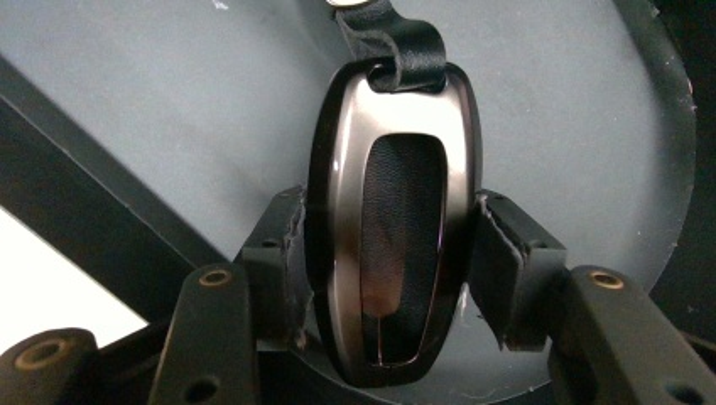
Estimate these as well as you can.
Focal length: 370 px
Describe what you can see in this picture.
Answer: A dark, shiny key fob case with a metallic frame and a black strap sits between two black gripper fingers, above a grey surface with a rounded edge.
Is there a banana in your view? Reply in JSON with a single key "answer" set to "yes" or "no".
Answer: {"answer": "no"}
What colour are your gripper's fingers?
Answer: Black
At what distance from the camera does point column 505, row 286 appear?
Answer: 3.0 inches
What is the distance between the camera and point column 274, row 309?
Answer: 2.9 inches
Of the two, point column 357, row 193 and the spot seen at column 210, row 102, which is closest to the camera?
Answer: point column 357, row 193
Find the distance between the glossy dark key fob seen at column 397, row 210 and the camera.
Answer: 3.2 inches
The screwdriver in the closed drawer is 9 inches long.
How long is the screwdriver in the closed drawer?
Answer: 9 inches
